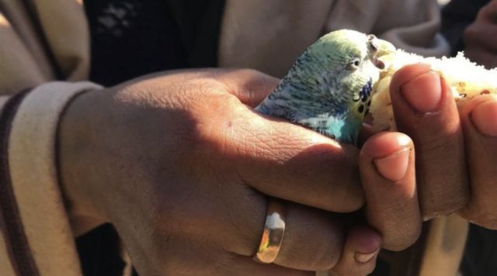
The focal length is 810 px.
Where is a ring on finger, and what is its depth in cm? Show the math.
Position in the image: (272, 232)
Edges: (265, 263), (278, 200)
Size in pixels = √((278 − 265)² + (263 − 200)²) = 64 px
True size ≈ 2.0 cm
Depth = focal length × true size / size in pixels = 810 × 2.0 / 64 = 25.3 cm
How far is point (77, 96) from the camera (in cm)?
29.2
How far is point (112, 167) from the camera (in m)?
0.27
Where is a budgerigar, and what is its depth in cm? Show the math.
Position in the image: (330, 85)
Edges: (288, 119), (383, 40)
Size in pixels = √((383 − 288)² + (119 − 40)²) = 124 px
True size ≈ 4.0 cm
Depth = focal length × true size / size in pixels = 810 × 4.0 / 124 = 26.1 cm
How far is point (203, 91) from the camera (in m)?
0.27
